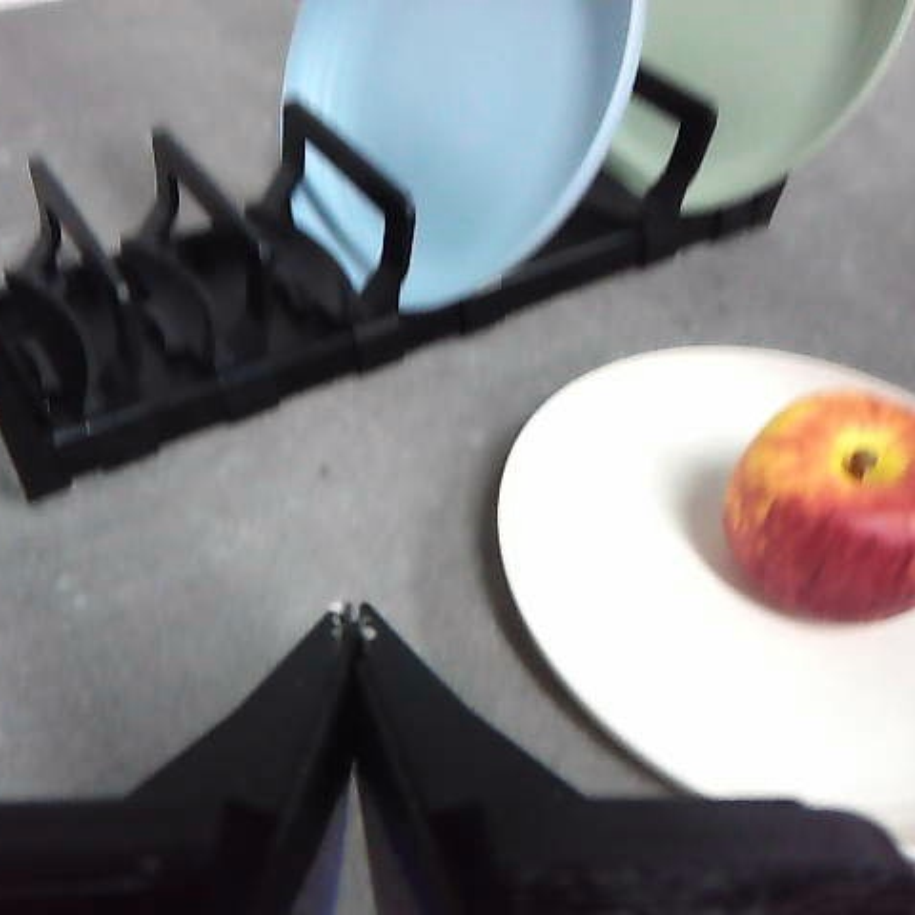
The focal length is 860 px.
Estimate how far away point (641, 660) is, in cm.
28.6
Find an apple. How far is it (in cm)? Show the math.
Pixel: (839, 506)
Opposite edges: (834, 391), (834, 620)
Apparent size = 620 − 391 = 229 px
Actual size ≈ 7.5 cm
Depth = focal length × actual size / apparent size = 860 × 7.5 / 229 = 28.2 cm
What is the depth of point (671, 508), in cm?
33.1
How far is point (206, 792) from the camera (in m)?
0.080
